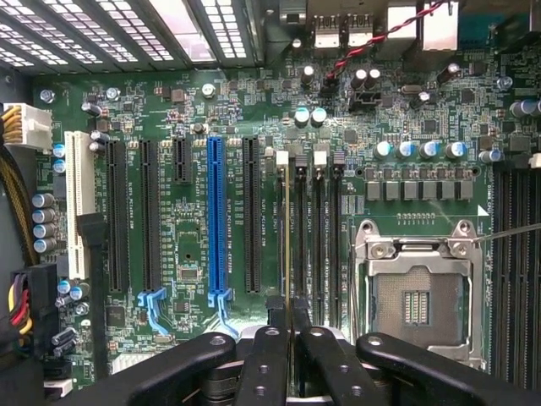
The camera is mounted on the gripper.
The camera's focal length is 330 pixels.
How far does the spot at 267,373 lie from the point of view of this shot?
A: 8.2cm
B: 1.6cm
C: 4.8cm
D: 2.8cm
A
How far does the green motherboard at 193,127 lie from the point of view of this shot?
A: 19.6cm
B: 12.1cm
A
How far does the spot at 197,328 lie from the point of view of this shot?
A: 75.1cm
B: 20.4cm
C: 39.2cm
B
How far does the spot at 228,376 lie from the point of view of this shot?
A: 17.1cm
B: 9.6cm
B
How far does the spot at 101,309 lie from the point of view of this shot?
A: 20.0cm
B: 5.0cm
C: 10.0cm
A
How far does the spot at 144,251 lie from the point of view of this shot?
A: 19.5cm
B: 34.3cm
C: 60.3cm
A
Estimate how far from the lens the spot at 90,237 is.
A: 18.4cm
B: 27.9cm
A
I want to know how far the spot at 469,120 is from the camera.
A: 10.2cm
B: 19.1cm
B
